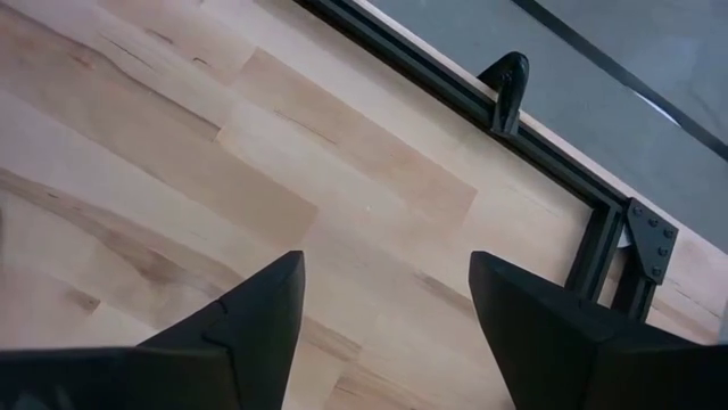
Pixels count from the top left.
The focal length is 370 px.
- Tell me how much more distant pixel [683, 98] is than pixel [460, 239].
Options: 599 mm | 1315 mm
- 1315 mm
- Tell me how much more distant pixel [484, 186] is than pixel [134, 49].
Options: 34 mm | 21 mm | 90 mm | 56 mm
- 56 mm
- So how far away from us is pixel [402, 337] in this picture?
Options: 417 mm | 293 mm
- 293 mm
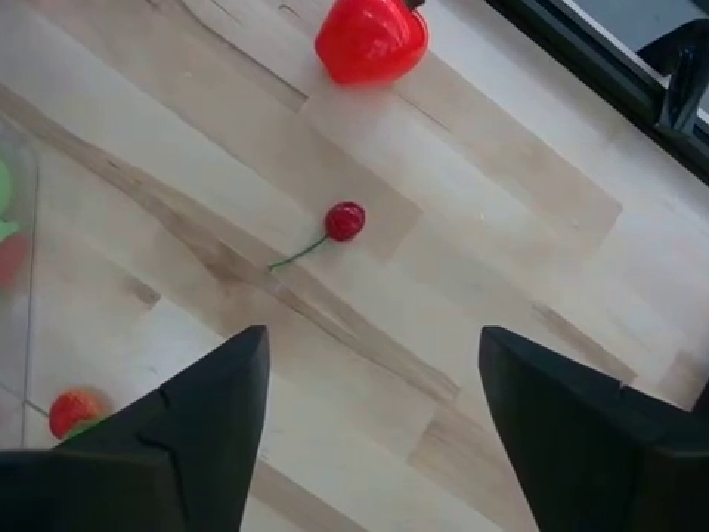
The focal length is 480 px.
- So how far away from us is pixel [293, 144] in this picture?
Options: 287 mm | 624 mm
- 287 mm
